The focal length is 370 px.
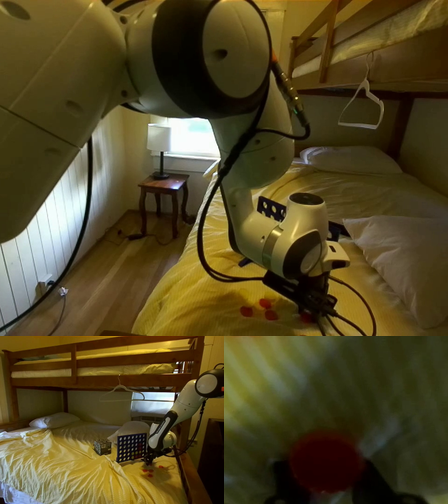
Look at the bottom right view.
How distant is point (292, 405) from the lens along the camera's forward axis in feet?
0.469

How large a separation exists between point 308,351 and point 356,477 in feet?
0.181

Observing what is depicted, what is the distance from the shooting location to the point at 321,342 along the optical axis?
0.432 ft

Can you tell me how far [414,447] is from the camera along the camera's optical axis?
0.160 meters

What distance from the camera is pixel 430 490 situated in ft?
0.565

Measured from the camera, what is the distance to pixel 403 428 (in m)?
0.155

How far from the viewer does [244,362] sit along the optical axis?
131mm

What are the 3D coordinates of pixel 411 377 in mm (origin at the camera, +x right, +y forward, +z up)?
(26, 143, 15)

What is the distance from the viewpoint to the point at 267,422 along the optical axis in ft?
0.478

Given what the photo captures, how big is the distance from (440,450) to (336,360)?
59mm

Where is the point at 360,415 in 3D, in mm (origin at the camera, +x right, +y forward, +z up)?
(9, 149, 2)

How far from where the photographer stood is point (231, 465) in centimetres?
15.5

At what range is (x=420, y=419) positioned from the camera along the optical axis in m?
0.153

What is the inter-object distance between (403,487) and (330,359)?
0.069 meters

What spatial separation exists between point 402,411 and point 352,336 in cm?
3.7

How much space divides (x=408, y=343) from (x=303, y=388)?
0.129 ft

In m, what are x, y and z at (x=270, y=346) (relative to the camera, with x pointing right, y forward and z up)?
(-0.023, 0.130, 0.026)

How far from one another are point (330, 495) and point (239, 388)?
0.068 m
